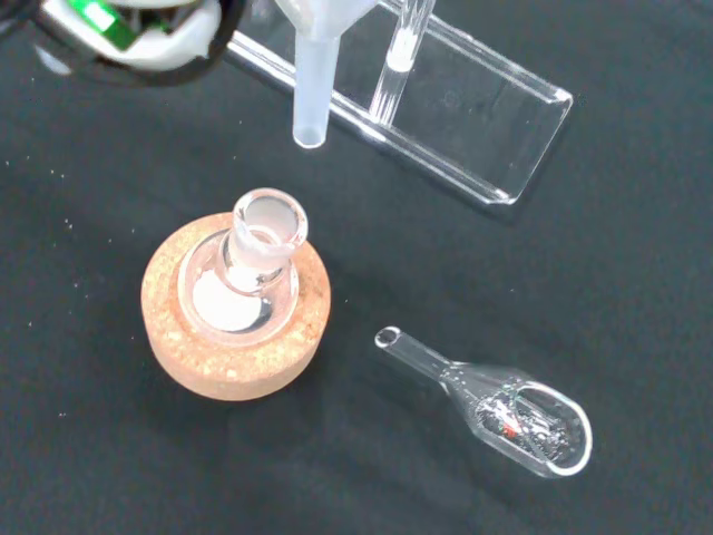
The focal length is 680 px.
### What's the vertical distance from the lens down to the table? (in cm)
The camera is at 29.9 centimetres.

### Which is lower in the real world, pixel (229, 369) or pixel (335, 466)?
It's pixel (335, 466).

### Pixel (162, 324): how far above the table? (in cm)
It's 3.0 centimetres up.

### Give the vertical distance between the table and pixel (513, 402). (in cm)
It's 2.2 centimetres up.

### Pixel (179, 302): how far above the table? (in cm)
Its height is 3.2 centimetres.

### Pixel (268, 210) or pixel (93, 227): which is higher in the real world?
It's pixel (268, 210).

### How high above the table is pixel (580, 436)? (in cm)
It's 1.7 centimetres up.

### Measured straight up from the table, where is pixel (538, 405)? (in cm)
Its height is 2.0 centimetres.

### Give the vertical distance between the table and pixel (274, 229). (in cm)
Its height is 9.3 centimetres.

